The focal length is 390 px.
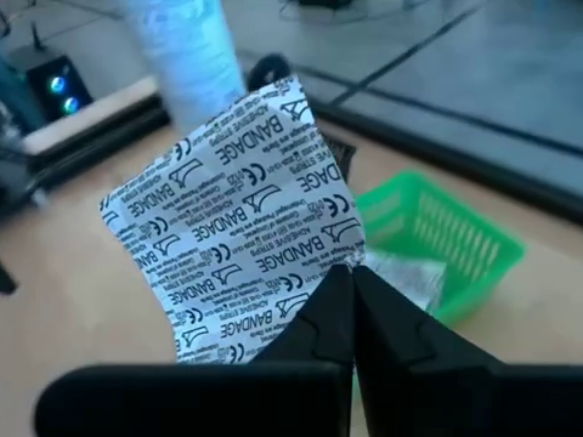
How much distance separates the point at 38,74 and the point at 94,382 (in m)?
2.678

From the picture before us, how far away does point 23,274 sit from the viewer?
0.413 m

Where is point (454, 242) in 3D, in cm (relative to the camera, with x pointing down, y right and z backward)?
(1.8, 12.7, -29.7)

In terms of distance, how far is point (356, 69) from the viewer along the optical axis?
8.181 ft

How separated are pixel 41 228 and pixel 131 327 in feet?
0.699

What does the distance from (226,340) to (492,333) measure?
20.9 cm

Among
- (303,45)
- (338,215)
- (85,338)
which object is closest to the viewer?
(338,215)

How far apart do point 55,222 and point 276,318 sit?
16.90 inches

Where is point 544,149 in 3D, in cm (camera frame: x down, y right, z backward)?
(-29.3, 108.1, -160.8)

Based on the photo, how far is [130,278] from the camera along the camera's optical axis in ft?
1.237

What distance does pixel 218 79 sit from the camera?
475mm

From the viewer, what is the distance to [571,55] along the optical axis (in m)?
2.089

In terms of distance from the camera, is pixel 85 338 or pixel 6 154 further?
pixel 6 154

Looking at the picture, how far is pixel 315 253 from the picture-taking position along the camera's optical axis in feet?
0.405

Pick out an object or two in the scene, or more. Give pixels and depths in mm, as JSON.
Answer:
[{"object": "bandage sachet", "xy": [237, 219], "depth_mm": 127}, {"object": "green tray", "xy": [445, 248], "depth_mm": 309}]

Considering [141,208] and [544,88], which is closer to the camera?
[141,208]

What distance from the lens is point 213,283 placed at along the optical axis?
138mm

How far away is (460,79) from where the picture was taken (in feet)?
7.057
